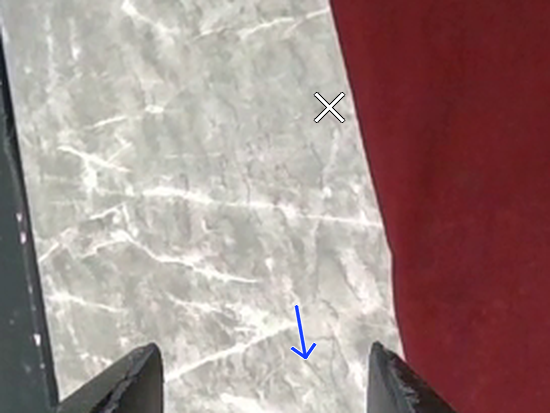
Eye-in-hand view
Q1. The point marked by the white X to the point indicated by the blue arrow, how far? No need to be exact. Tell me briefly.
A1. Around 9 cm.

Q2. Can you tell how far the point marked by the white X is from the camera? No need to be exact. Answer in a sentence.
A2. That's 30 cm.

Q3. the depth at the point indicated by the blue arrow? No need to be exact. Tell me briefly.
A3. 30 cm from the camera.

